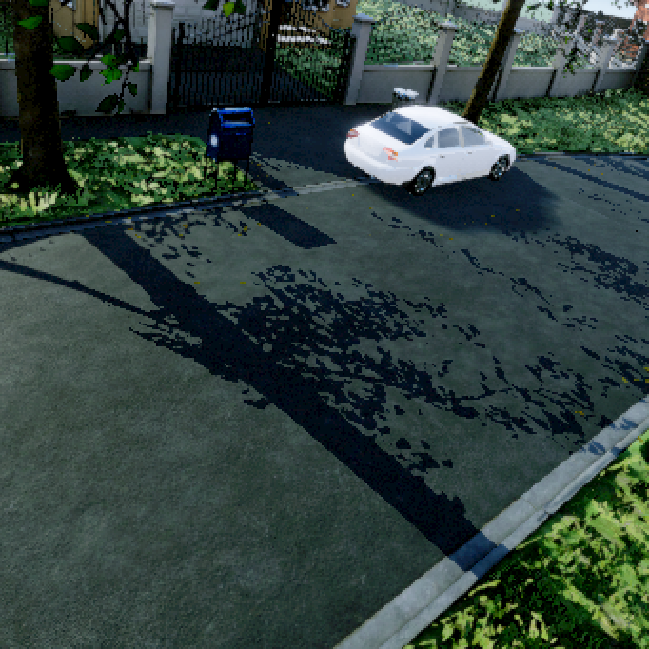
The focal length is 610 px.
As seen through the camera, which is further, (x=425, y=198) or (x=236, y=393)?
(x=425, y=198)

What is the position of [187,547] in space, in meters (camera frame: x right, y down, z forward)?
(-1.09, 1.73, 5.35)

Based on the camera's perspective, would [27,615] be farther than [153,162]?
No

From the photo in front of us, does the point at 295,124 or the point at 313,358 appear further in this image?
the point at 295,124

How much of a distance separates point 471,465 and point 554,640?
69.1 inches

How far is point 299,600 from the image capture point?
5.17m

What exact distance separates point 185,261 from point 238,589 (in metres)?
4.80

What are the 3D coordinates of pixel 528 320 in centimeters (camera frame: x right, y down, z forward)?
(303, -10, 905)

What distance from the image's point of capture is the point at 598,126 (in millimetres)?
20159

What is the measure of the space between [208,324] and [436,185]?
285 inches

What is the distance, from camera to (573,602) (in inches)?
217

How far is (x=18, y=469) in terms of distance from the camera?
564cm

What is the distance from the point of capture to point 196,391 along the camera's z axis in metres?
6.74

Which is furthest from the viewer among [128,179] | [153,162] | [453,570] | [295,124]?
[295,124]

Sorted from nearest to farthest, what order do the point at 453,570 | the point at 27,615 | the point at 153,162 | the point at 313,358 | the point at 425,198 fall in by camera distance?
the point at 27,615 → the point at 453,570 → the point at 313,358 → the point at 153,162 → the point at 425,198

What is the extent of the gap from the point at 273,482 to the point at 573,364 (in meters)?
4.60

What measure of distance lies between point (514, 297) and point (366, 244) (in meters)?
2.53

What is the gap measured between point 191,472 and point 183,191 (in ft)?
19.6

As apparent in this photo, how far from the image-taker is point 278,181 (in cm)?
1162

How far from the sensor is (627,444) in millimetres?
7277

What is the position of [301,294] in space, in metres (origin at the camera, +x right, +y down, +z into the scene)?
(-0.31, -0.47, 8.57)

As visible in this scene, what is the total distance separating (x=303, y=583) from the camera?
5.29 m

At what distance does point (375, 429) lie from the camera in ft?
22.2
